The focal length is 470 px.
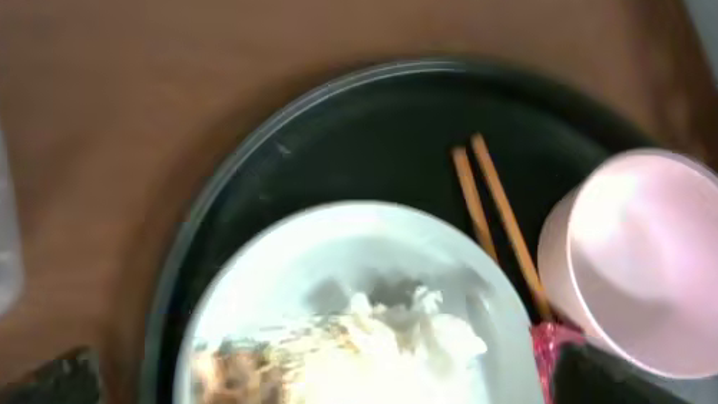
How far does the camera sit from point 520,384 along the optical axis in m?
0.270

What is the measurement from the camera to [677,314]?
0.949 ft

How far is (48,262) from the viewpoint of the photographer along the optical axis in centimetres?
23.5

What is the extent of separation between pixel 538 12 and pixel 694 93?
13.6cm

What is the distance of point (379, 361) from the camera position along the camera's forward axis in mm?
254

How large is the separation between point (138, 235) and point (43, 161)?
68 mm

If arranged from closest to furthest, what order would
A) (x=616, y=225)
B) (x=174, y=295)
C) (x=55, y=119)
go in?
(x=174, y=295) < (x=55, y=119) < (x=616, y=225)

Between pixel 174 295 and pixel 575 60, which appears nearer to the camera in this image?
pixel 174 295

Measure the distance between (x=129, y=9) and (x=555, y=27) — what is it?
0.300 meters

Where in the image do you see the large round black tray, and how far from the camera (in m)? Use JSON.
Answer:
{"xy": [298, 128], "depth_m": 0.273}

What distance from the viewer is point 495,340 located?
0.902ft

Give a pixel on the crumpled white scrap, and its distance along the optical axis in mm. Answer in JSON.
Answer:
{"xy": [422, 327], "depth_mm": 266}

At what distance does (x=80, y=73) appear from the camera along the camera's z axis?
26.7cm

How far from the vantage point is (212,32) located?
0.293 metres

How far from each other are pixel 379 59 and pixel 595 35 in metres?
0.175

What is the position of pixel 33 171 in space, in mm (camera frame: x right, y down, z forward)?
(-180, -17, 246)

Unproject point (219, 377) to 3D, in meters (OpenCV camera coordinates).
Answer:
(-0.070, 0.088, 0.229)

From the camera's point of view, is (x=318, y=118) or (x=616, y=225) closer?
(x=318, y=118)

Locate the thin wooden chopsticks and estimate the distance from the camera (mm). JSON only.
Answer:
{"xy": [505, 215], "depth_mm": 296}

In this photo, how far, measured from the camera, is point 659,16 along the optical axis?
0.384 metres

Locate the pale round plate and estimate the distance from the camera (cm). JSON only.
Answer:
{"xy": [298, 239], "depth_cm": 25.5}
